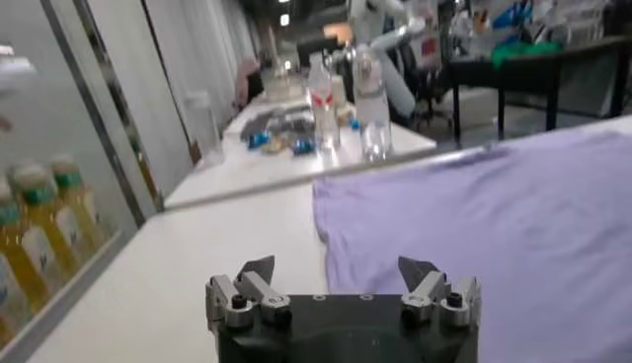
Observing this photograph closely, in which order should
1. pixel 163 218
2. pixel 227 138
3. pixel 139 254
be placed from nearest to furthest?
1. pixel 139 254
2. pixel 163 218
3. pixel 227 138

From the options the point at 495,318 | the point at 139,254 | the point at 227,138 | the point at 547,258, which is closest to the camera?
the point at 495,318

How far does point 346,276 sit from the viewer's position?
29.8cm

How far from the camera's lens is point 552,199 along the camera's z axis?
34.8 centimetres

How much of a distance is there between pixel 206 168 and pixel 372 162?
31.8 centimetres

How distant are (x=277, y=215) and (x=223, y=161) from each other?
0.897ft

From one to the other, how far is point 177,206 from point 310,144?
269mm

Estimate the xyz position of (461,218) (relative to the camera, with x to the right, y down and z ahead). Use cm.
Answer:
(15.4, 3.7, 34.9)

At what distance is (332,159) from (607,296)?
0.389 meters

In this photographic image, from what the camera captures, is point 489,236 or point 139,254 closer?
point 489,236

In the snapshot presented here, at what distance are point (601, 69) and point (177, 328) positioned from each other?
2775mm

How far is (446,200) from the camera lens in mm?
384

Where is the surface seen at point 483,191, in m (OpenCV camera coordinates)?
(0.197, 0.009, 0.387)

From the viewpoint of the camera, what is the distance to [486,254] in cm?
29.3

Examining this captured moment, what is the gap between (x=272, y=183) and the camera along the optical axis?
0.507 metres

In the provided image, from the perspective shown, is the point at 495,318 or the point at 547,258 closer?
the point at 495,318

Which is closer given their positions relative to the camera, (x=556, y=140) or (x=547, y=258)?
(x=547, y=258)

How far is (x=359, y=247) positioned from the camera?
334 mm

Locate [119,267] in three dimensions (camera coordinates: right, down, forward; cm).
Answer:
(-23.3, 9.7, 37.6)

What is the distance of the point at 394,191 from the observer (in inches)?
16.64

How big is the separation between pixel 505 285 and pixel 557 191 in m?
0.170

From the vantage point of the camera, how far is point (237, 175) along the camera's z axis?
563 millimetres

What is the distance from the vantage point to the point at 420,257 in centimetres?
30.4
